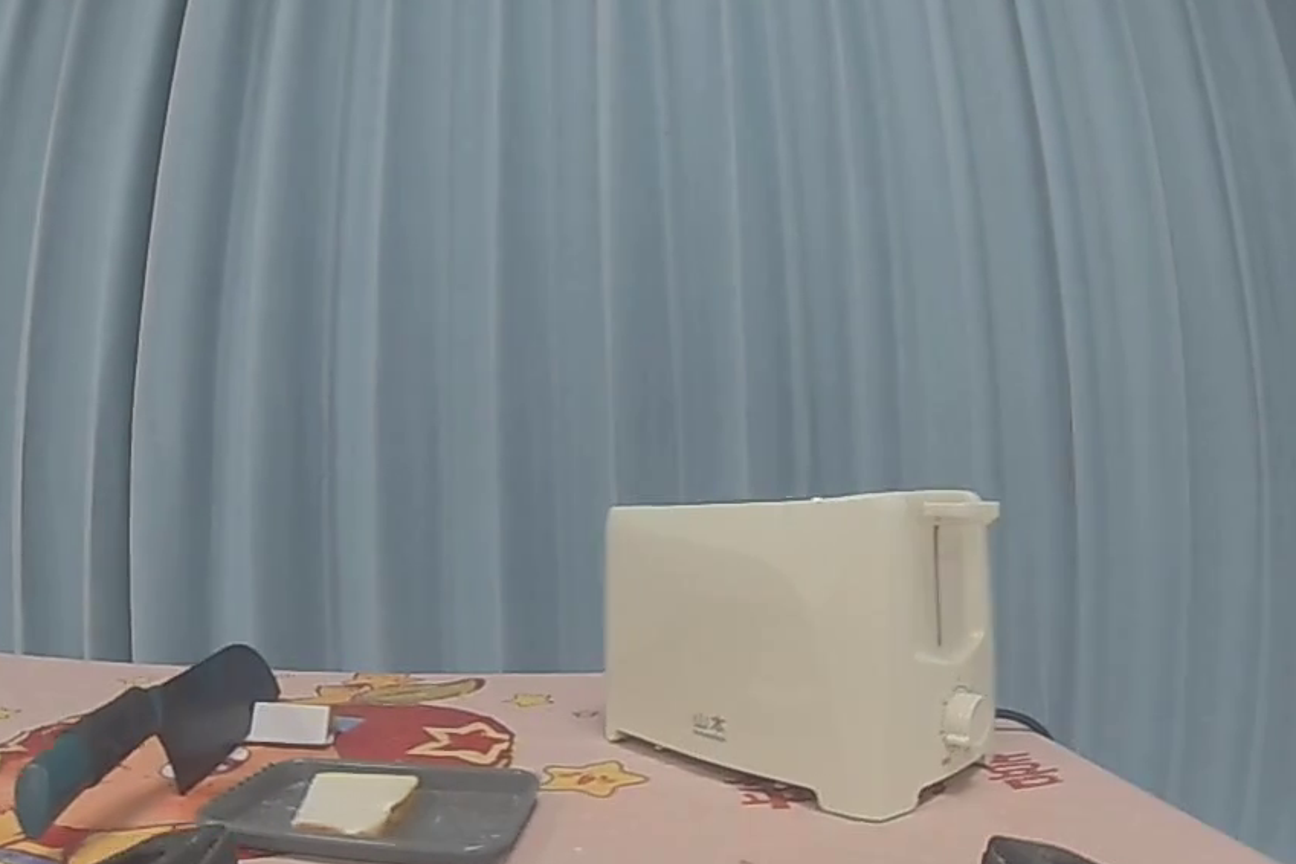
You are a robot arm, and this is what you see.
With the gripper opened to 10 cm, will the toaster fit between the fingers?
=> No
